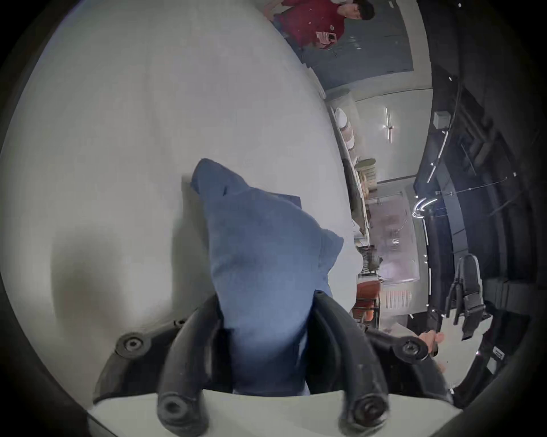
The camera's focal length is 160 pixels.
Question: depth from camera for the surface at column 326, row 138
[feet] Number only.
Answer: 2.1

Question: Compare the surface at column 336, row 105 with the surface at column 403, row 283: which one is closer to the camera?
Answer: surface at column 336, row 105

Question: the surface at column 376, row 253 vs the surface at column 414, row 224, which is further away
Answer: surface at column 376, row 253

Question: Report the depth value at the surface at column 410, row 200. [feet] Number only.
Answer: 16.6

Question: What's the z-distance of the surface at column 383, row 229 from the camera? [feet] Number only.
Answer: 20.7

